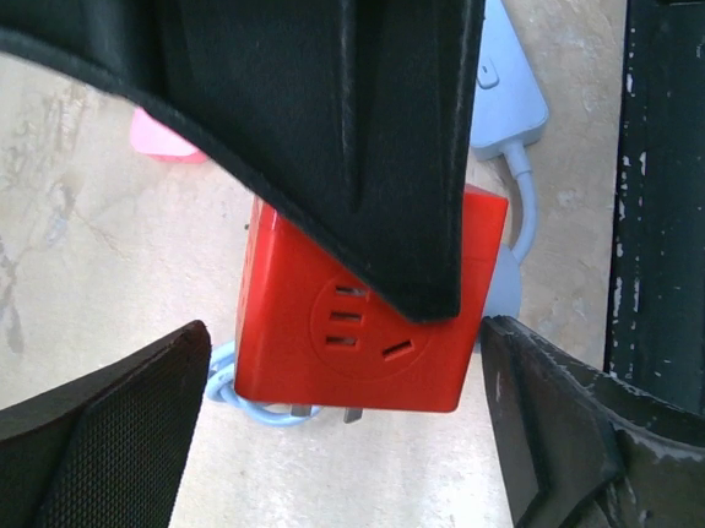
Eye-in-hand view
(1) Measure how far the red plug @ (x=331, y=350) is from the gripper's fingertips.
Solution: 2.3cm
